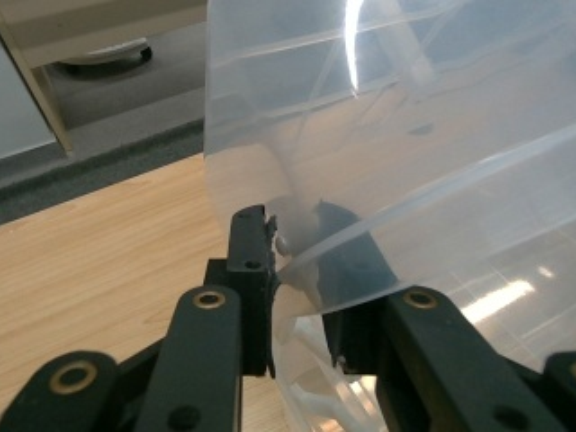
Query: What is the true 3D distance from the spot at pixel x=2, y=193 to the spot at pixel x=420, y=323?
Result: 57.9 inches.
Query: What is the true 3D distance from the spot at pixel x=24, y=326 to the spot at pixel x=18, y=251?
Result: 3.5 inches.
Query: What is the true 3D distance from the spot at pixel x=94, y=278 to the spot at pixel x=231, y=387?
Result: 13.8 inches.
Query: I want to know how far the spot at pixel x=231, y=387 is from the camera.
Result: 2.0 inches.
Query: Need the closer of the spot at pixel x=121, y=337 and the spot at pixel x=18, y=251 to the camera.
Result: The spot at pixel x=121, y=337.
Query: I'd like the distance from the camera to the spot at pixel x=2, y=193.
Result: 46.6 inches.
